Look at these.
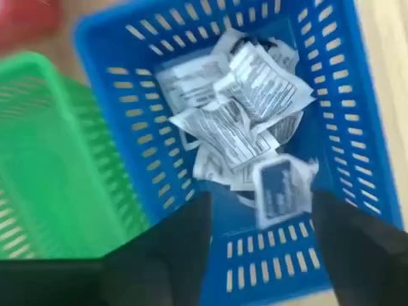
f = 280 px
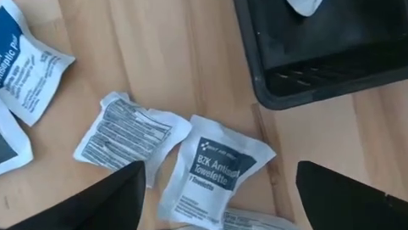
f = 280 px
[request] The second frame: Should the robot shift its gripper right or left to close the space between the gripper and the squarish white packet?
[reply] left
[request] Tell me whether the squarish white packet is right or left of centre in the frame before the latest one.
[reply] right
